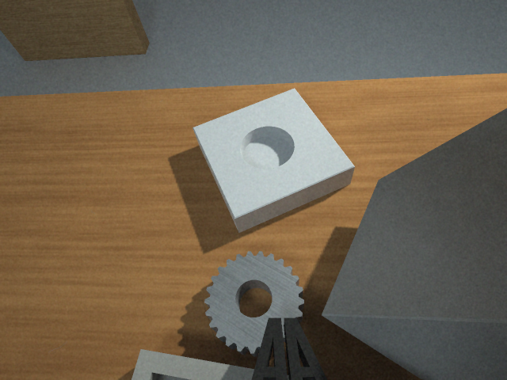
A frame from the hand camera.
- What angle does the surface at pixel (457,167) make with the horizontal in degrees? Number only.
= 65
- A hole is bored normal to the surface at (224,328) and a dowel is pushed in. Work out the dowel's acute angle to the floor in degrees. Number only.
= 90
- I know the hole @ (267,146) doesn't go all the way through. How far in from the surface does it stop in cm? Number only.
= 0.8
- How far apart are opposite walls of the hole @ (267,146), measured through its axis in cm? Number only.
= 2.9
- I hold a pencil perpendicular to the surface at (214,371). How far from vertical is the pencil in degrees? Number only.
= 0
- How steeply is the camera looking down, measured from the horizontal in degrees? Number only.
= 58
